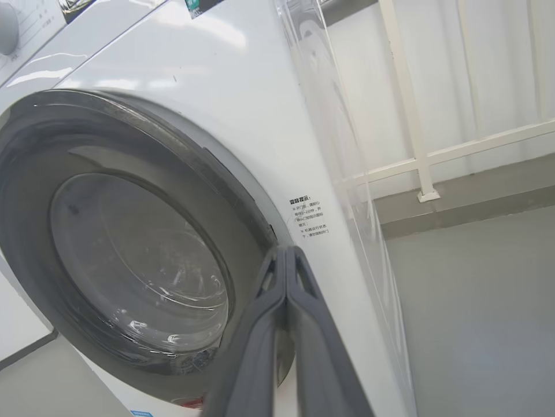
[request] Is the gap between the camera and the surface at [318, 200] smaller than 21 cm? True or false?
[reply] False.
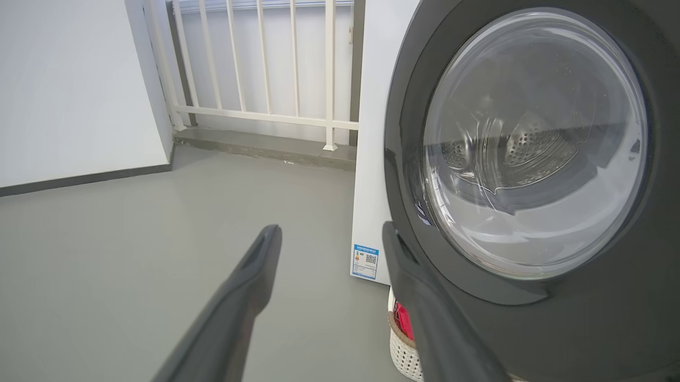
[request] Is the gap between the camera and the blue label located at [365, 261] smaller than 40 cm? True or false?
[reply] False.
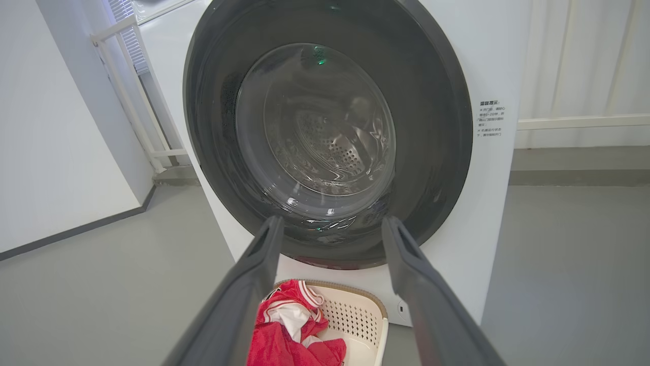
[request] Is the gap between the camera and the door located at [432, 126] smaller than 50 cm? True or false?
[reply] True.
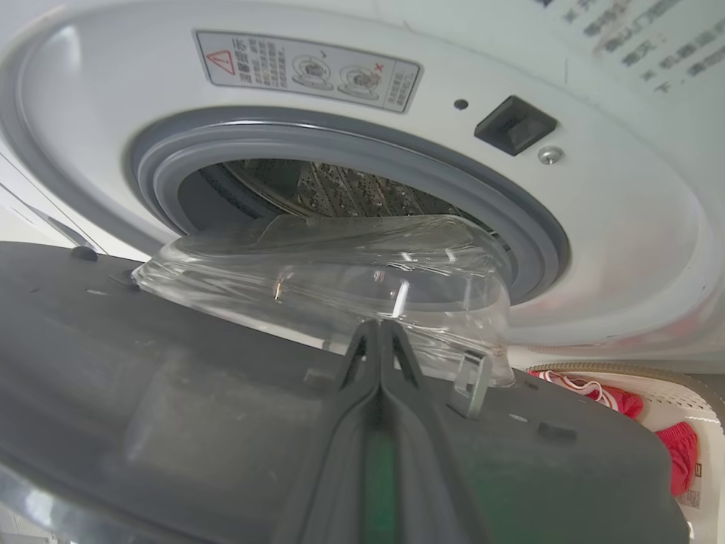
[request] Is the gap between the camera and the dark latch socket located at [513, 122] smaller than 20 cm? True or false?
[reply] True.
